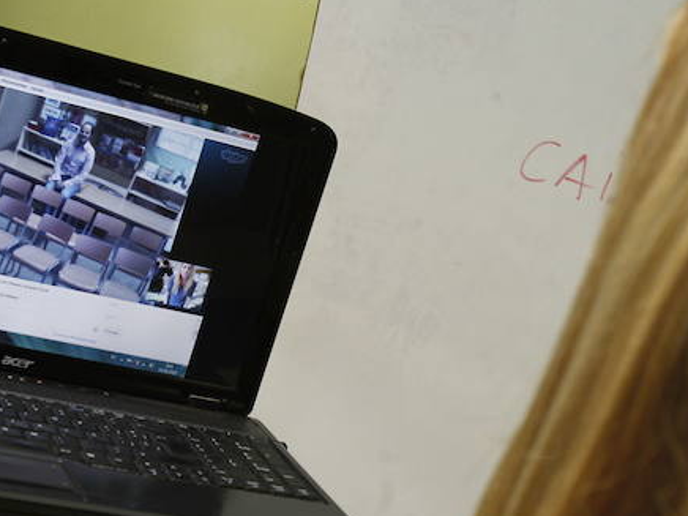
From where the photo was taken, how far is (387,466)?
6.13 ft

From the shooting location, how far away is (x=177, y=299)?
1.07 m

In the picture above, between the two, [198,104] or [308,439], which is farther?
[308,439]

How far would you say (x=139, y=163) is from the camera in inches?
41.1

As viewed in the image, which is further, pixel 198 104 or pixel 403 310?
pixel 403 310

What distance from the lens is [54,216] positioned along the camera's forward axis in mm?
1040

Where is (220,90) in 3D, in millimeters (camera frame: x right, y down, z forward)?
(-95, -128, 1056)

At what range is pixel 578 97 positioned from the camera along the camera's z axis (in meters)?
1.76

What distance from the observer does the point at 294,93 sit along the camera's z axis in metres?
1.20

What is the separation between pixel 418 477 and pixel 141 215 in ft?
2.96

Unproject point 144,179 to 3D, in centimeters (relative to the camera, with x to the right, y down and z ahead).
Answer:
(-15, -6, 105)

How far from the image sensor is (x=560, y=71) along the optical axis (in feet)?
5.80

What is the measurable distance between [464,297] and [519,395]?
15 cm

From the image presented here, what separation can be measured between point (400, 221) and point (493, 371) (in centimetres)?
24

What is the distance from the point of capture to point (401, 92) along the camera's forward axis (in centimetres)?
186

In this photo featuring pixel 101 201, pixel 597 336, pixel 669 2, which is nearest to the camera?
pixel 597 336

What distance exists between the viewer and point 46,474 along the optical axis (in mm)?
861

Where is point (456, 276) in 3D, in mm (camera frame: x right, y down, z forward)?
(151, 26, 1827)

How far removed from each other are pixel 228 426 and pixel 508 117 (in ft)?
2.80

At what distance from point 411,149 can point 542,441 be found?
52.7 inches

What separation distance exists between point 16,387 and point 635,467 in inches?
24.6

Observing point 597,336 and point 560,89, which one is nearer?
point 597,336

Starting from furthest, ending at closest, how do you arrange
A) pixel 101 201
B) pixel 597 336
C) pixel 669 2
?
pixel 669 2
pixel 101 201
pixel 597 336
